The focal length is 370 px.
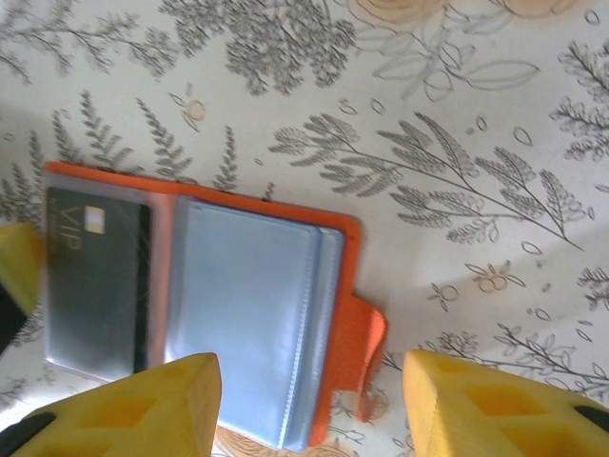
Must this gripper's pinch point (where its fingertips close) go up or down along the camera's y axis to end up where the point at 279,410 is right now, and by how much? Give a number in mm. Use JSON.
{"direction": "down", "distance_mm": 37}

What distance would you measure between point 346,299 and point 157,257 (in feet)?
0.27

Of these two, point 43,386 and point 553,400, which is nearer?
point 553,400

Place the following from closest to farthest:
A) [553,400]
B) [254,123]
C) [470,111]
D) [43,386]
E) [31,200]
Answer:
[553,400] < [470,111] < [254,123] < [31,200] < [43,386]

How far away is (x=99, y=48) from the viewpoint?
0.16m

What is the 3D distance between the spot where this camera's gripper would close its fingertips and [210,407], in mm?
25

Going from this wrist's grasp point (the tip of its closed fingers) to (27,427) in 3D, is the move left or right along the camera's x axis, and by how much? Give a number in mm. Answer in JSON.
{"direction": "left", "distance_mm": 47}

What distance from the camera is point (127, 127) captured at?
0.16 m

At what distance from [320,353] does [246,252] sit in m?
0.05

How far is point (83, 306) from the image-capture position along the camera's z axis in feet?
0.56

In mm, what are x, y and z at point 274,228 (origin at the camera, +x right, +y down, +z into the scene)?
(-12, 0, 141)

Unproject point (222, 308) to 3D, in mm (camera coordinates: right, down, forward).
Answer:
(-34, 32, 149)

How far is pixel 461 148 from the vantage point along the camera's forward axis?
124 mm

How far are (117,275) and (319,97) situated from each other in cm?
11.4

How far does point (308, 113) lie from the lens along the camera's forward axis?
0.14 meters

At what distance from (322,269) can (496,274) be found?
61mm

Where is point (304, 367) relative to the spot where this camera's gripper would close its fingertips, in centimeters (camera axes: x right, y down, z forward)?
(-0.2, 1.8, 5.0)

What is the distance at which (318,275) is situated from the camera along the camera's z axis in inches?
5.41

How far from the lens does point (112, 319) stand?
16.8 centimetres

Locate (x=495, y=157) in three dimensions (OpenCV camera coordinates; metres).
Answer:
(0.062, -0.023, 0.122)

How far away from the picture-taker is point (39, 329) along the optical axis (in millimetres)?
198

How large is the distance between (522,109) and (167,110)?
0.432ft

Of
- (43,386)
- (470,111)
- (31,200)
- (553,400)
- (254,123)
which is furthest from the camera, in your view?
(43,386)

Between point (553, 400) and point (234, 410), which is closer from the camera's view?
point (553, 400)

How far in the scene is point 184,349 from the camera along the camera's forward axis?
0.16m

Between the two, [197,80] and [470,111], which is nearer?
[470,111]

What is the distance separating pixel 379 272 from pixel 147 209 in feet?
0.32
